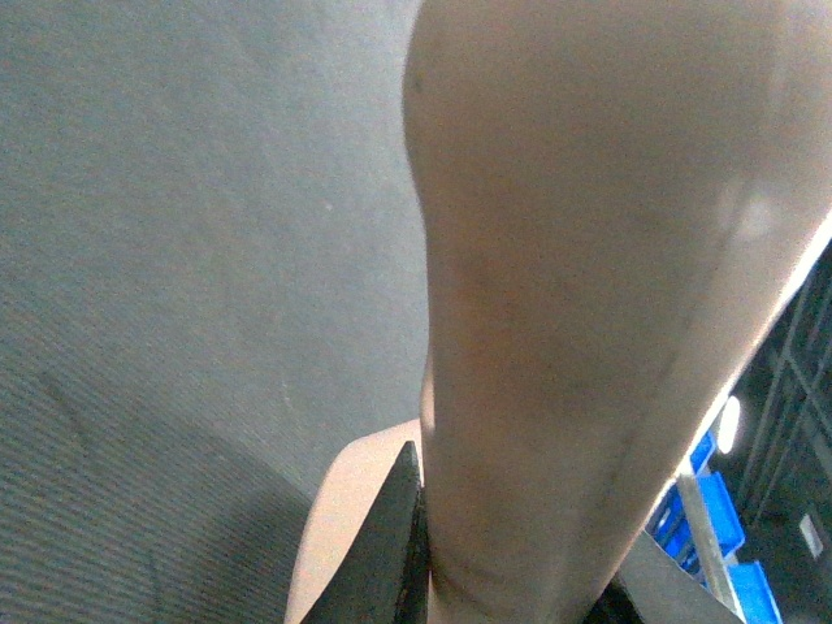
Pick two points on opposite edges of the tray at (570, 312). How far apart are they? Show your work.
Physical size: about 3.4 cm
Edge pixels: (429, 312), (778, 312)
Apparent size = 778 - 429 = 349 px
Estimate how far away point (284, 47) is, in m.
0.341
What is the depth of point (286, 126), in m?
0.316
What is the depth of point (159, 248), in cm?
19.9
